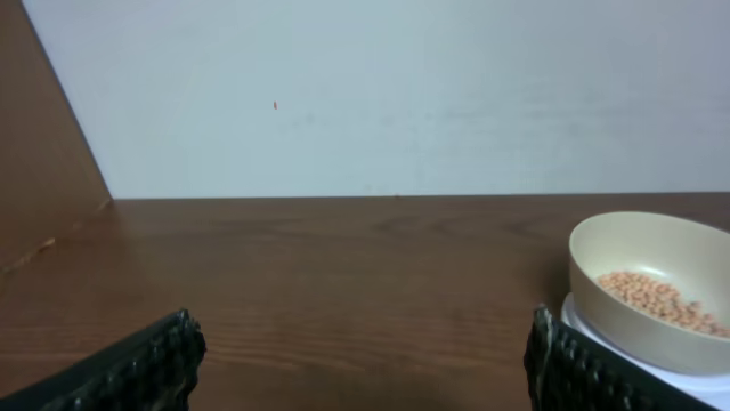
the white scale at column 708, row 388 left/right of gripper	Right.
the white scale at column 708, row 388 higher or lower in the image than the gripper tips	Lower.
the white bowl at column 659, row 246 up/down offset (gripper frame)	Down by 130 millimeters.
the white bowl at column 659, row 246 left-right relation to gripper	Right.
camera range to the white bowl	376 millimeters.
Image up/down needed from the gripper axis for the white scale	Down.
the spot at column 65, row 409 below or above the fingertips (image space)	Below.
